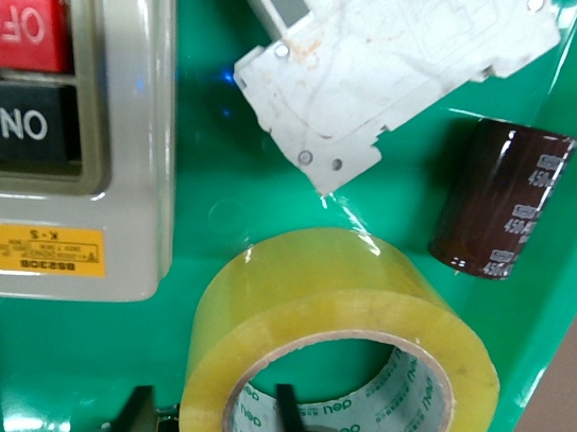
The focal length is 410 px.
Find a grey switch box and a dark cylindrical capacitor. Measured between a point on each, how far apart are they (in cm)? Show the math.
Grey switch box: at (57, 140), depth ≈ 9.4 cm
Dark cylindrical capacitor: at (503, 209), depth ≈ 13.3 cm
Difference in the image plane ≈ 12.8 cm
Depth difference = 13.3 − 9.4 = 3.9 cm
Straight-line distance = √(difference in the image plane² + depth difference²) = √(12.8² + 3.9²) = 13.4 cm
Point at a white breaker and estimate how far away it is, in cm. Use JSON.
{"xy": [396, 71], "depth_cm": 10.7}
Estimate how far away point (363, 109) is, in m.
0.11
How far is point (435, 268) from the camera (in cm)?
17.1
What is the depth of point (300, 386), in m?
0.20
